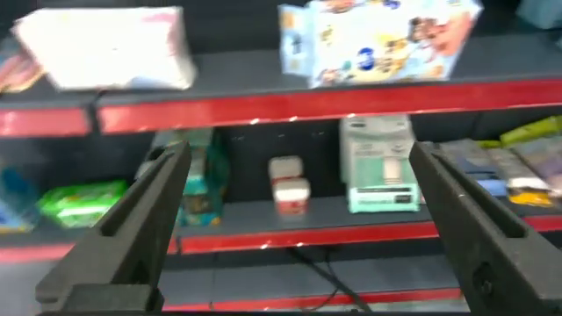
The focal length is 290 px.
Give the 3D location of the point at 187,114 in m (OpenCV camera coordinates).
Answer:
(-0.137, -0.069, 0.423)

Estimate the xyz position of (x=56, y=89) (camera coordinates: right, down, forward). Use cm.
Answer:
(-34.1, -10.9, 43.7)

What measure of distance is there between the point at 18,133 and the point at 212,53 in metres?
0.32

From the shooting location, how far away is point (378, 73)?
0.40 meters

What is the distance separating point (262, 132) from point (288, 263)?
0.48 meters

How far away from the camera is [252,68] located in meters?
0.47

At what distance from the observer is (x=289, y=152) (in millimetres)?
787

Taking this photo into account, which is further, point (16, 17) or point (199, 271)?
point (199, 271)

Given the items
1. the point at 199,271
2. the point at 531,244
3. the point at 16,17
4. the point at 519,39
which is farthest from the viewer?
the point at 199,271

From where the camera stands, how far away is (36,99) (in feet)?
1.38

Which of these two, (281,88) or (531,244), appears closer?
(531,244)

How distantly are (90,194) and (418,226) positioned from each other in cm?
77.5

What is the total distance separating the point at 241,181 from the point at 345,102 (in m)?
0.44

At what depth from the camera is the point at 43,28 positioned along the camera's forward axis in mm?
369

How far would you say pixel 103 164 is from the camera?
30.34 inches

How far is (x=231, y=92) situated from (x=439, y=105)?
309 millimetres

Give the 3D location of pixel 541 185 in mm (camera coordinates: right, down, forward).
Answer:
(662, 61, 740)

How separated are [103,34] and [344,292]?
914mm

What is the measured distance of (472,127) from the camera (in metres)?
0.84

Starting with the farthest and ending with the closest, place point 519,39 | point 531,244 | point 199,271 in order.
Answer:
point 199,271, point 519,39, point 531,244

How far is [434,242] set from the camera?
1027 millimetres

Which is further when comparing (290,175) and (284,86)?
(290,175)

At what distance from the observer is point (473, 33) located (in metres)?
0.50
